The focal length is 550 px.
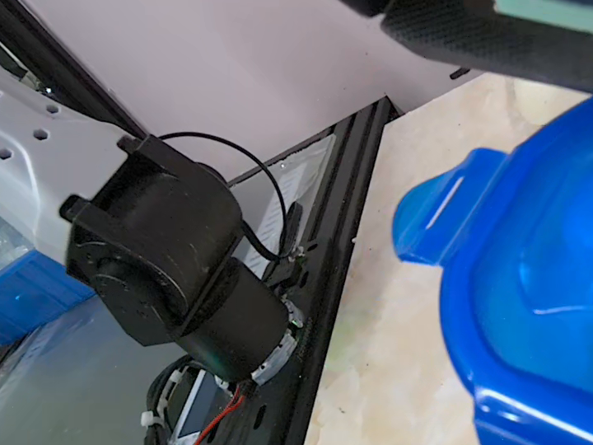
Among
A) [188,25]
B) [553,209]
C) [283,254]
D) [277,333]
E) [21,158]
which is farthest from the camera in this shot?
[188,25]

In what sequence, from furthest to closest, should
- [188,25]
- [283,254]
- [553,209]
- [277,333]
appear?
[188,25], [283,254], [277,333], [553,209]

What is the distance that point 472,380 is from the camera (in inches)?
3.64

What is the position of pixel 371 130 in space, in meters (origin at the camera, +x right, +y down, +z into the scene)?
(0.082, -0.090, 0.585)

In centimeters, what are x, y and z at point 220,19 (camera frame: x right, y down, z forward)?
(-7.0, -19.8, 63.1)

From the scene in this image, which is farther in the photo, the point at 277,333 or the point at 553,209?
the point at 277,333

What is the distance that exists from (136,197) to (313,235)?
20.0cm

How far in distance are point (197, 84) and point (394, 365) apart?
0.458m

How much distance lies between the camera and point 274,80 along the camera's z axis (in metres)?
0.652

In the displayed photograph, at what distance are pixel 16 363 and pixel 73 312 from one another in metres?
0.088

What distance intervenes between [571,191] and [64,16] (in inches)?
26.95

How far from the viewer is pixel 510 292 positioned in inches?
3.85

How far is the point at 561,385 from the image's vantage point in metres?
0.081

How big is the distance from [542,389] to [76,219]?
0.276 m

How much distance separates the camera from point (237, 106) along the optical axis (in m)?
0.690

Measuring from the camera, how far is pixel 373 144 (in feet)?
1.811

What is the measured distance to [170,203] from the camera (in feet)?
1.108

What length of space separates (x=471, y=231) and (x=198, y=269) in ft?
0.771

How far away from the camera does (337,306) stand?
0.412 m

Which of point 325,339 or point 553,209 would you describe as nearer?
point 553,209

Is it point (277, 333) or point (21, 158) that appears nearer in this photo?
point (21, 158)

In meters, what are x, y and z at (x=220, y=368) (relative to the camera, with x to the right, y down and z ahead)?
(-0.044, 0.088, 0.377)

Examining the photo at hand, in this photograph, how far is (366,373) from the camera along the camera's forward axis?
1.102 feet
